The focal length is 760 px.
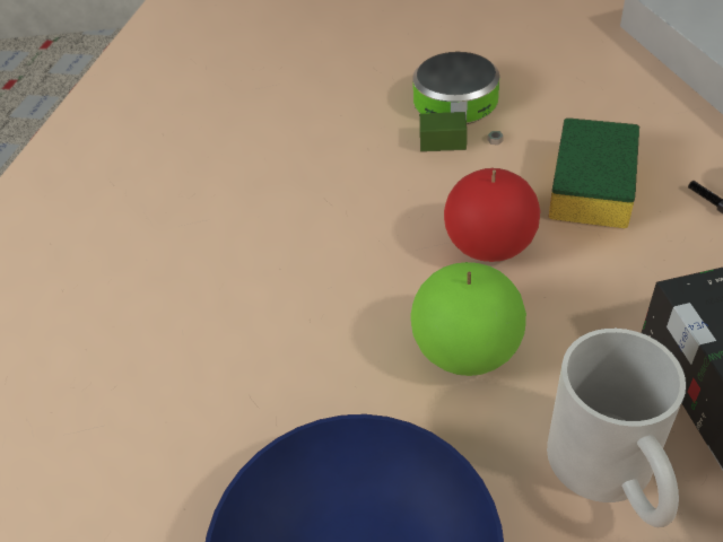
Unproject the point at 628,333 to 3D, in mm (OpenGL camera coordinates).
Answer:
(157, -37, -446)

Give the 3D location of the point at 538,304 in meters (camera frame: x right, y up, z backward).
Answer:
(0.135, -0.026, -0.581)

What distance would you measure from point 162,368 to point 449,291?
0.740ft

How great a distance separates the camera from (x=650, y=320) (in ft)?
1.741

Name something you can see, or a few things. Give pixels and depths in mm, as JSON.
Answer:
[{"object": "block", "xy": [443, 131], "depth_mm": 700}, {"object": "can", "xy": [456, 85], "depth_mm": 729}, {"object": "mug", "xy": [612, 446], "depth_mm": 422}, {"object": "sponge", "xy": [595, 173], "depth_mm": 625}]

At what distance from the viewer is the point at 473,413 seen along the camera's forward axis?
1.706 feet

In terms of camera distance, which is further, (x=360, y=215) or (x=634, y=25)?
(x=634, y=25)

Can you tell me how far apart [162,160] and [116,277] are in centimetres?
15.5

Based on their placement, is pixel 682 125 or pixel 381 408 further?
pixel 682 125

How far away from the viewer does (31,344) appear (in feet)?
1.953

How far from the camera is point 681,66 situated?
75.8cm

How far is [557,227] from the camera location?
0.636m

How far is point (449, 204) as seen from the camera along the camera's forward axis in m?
0.592

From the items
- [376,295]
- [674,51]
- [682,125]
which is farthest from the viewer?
[674,51]

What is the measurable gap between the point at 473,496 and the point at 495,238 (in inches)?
8.02

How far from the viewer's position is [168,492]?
49.8 cm

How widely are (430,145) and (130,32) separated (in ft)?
1.451

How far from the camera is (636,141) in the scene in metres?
0.649
